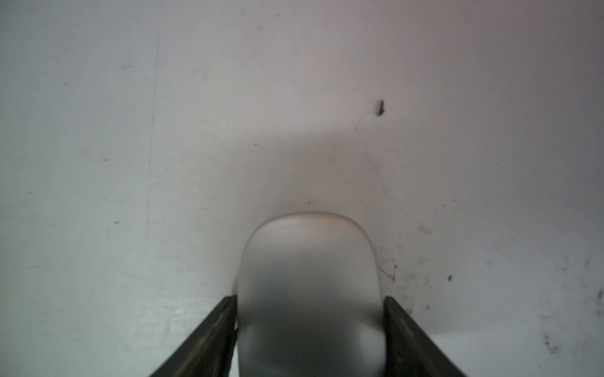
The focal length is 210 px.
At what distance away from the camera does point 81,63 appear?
3.41 inches

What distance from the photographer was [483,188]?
0.098 m

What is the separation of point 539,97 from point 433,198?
6.4cm

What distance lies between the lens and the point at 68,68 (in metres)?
0.086

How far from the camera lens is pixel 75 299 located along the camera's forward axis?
9.3 cm

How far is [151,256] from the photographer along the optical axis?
93 mm

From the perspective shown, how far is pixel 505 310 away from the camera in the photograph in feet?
0.342

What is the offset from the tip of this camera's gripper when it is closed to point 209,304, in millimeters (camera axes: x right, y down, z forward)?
(-44, 0, 2)

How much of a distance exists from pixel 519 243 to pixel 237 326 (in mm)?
133

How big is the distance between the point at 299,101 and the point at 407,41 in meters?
0.053

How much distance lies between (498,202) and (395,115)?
6.2 centimetres

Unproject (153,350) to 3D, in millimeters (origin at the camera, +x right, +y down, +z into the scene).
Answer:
(-69, 70, 97)

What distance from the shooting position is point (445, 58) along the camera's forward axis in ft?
0.305

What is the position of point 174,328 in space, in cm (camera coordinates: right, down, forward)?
(-6.0, 6.0, 9.7)

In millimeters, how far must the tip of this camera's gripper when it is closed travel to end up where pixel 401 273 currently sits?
48

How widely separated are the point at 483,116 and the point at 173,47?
137mm

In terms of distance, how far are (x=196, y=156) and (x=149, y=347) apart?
8.5 cm

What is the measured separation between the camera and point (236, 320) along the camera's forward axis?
0.094m

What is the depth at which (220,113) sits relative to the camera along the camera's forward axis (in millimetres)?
91

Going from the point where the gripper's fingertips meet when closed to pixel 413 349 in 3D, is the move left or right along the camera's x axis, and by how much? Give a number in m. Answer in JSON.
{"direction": "right", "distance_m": 0.031}

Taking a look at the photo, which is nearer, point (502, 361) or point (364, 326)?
point (364, 326)

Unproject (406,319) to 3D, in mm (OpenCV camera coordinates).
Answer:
(36, 43, 74)

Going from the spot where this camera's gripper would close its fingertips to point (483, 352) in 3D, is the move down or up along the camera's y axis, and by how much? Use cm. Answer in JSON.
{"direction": "down", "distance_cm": 2.7}
